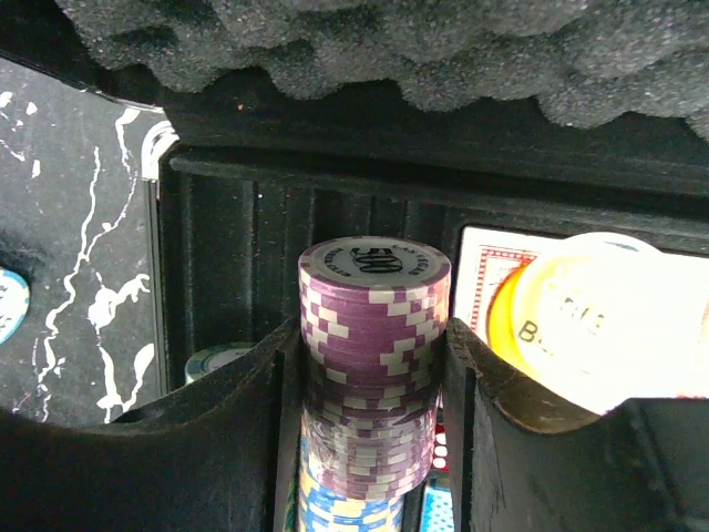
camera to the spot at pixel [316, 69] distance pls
about 0.119 meters
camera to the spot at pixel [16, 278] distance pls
about 0.220 meters
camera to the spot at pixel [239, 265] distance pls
about 0.186 meters
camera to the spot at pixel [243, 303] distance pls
about 0.191 meters
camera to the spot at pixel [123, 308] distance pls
about 0.220 meters
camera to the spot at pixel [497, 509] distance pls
about 0.069 meters
